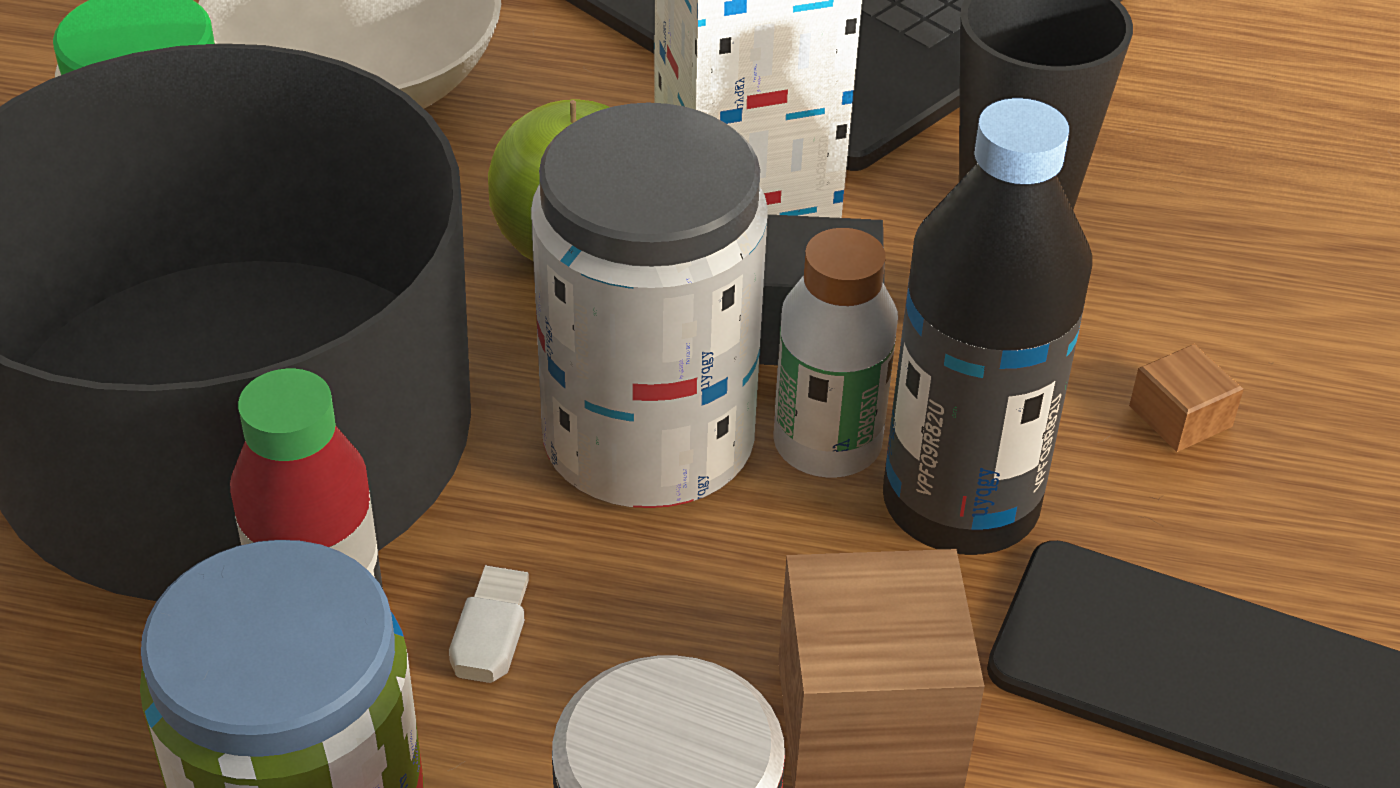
Is the plug at <489, 626> out past 120cm from the camera?
no
Work out how much farther the point at <782, 195> lies from the camera than the jar at <649, 302> does. Use centimeters.
16cm
Which is more close to camera, the block at <1185, 397> or the point at <964, 337>?
the point at <964, 337>
